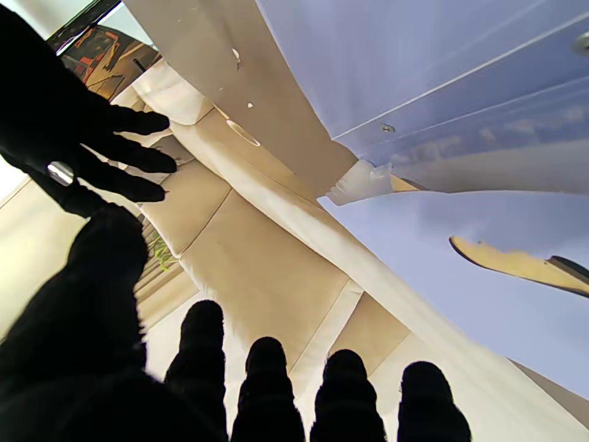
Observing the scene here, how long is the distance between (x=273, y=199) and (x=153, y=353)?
388 mm

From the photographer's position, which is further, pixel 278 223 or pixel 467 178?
pixel 278 223

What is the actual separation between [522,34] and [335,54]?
130mm

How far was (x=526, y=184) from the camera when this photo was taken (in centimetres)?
18.0

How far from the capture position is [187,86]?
1015mm

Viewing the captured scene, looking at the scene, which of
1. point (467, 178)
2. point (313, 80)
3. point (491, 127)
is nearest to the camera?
point (491, 127)

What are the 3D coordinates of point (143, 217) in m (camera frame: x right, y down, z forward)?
(-0.399, -0.010, 0.863)

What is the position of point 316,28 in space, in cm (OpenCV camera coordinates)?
(1.5, -13.1, 23.2)

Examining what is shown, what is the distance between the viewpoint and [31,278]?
2.820 ft

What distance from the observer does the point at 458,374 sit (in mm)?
448

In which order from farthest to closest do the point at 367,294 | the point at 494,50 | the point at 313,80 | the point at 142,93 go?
the point at 142,93 > the point at 367,294 > the point at 313,80 > the point at 494,50

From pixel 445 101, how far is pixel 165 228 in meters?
0.742

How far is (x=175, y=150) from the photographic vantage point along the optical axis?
2.977 ft

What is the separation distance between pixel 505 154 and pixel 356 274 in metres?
0.415

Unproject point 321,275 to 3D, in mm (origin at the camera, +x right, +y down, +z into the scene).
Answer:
(46, 98, 597)

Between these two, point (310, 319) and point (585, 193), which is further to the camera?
point (310, 319)

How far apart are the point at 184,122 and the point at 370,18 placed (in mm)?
838

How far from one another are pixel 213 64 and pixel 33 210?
0.838 meters

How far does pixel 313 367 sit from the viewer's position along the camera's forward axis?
502mm

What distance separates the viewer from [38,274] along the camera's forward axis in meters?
0.859

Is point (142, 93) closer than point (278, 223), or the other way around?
point (278, 223)

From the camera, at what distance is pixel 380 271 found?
1.840ft

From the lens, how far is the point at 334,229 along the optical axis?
2.093 feet
